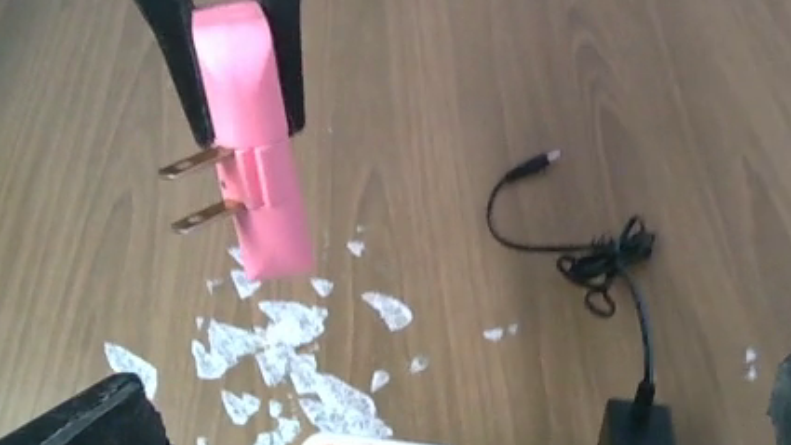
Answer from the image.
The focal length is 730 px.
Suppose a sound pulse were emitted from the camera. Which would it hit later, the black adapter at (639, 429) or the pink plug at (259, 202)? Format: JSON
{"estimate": "the black adapter"}
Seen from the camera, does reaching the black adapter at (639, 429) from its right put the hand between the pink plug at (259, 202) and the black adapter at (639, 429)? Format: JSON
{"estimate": "no"}
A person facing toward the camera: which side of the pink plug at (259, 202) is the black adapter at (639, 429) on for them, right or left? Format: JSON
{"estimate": "left"}
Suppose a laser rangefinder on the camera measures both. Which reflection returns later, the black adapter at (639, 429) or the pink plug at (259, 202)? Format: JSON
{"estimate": "the black adapter"}
